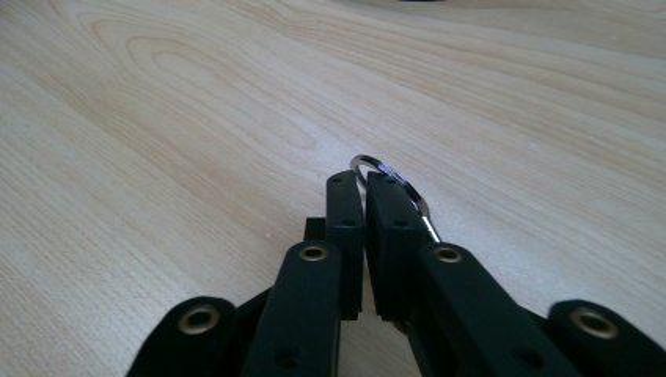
the surface at (494, 154) camera distance: 133 mm.
camera depth of the surface at (55, 22): 191 mm.
d(the surface at (494, 154), the surface at (228, 32)): 142 mm.
Euclidean the surface at (603, 200)–the surface at (641, 247): 18 mm.
